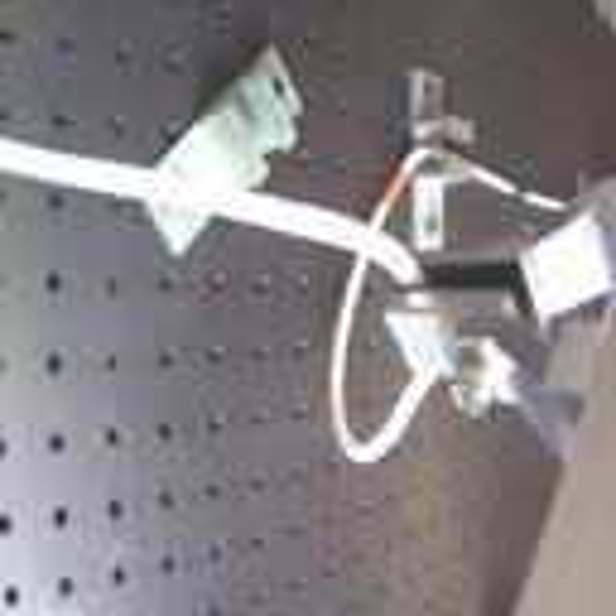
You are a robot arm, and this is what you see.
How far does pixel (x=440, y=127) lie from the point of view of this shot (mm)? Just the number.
296

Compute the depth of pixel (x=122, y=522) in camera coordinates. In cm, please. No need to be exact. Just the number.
21

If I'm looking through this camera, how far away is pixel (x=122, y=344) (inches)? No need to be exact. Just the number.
8

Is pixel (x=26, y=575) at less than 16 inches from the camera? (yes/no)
Yes.

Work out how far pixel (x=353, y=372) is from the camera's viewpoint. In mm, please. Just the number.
284

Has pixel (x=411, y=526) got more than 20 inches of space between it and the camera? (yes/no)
No.

